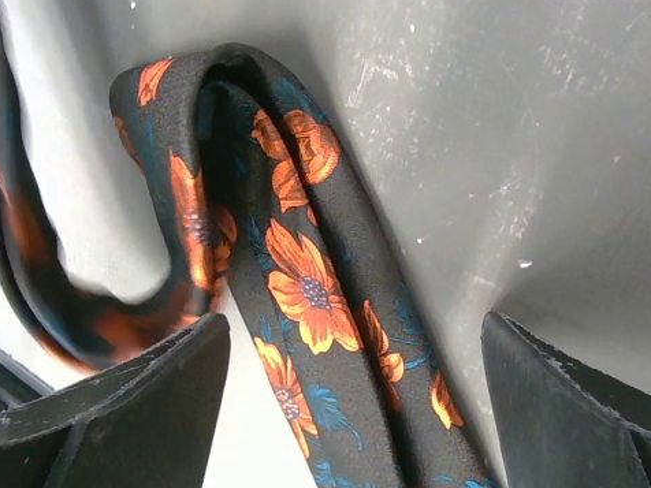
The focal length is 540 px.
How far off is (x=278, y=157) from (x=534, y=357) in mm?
90

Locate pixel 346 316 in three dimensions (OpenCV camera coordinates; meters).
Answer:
(0.007, 0.022, 0.163)

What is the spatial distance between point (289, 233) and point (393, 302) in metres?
0.038

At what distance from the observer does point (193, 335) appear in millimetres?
124

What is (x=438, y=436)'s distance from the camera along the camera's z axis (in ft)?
0.544

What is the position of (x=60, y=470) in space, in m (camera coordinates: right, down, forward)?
(-0.033, 0.028, 0.068)

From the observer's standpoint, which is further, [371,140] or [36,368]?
[36,368]

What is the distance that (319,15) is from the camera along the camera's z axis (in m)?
0.145

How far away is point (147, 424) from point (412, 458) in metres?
0.108

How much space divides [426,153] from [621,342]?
0.228 feet

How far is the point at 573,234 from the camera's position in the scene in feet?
0.415

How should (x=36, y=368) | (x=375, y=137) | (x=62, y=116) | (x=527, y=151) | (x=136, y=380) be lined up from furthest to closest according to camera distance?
(x=36, y=368) > (x=62, y=116) > (x=375, y=137) > (x=527, y=151) > (x=136, y=380)

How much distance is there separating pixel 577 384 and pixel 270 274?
107mm

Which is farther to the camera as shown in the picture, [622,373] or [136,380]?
[622,373]

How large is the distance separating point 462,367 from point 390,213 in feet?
0.168

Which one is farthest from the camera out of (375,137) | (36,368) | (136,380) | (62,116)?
(36,368)

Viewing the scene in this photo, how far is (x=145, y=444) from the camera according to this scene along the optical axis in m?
0.093

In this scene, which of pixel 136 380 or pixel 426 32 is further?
pixel 426 32

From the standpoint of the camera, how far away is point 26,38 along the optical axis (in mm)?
220

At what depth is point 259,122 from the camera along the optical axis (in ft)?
0.512

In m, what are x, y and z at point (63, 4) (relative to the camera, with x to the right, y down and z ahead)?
(-0.094, -0.086, 0.201)

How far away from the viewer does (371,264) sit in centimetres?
15.8

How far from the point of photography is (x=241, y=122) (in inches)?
6.27
